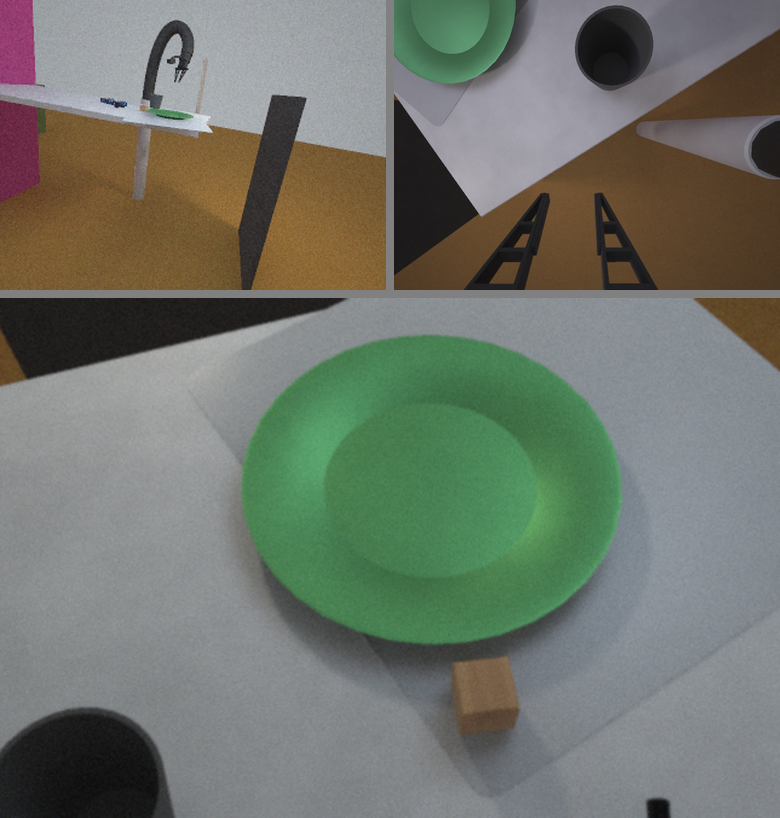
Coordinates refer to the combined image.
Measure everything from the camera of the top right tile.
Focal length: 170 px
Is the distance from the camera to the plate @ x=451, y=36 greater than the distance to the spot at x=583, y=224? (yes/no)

No

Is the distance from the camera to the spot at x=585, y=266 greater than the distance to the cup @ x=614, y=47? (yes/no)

Yes

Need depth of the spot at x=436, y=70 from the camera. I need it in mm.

The spot at x=436, y=70 sits about 265 mm away.

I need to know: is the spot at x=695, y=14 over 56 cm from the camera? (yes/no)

No

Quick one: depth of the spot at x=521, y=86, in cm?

About 26.9 cm.

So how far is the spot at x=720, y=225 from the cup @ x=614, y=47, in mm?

I'd say 1281 mm.

